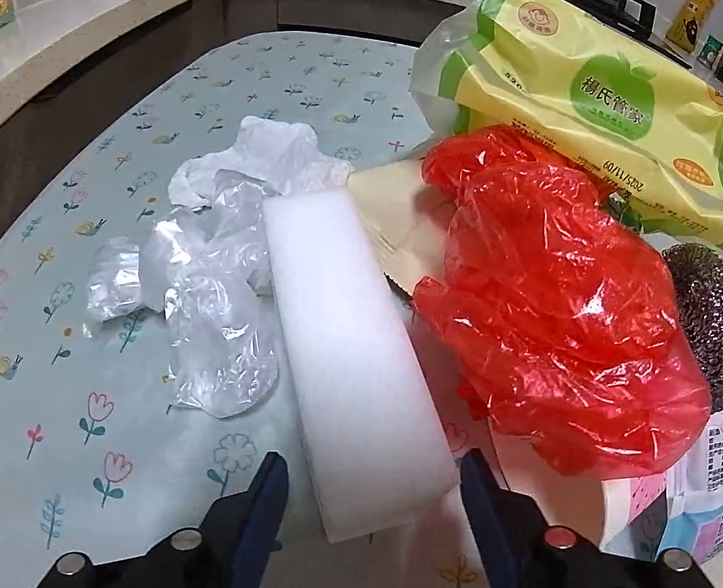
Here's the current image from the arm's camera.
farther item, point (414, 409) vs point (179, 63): point (179, 63)
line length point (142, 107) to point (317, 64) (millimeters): 168
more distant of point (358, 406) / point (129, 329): point (129, 329)
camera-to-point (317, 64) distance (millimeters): 362
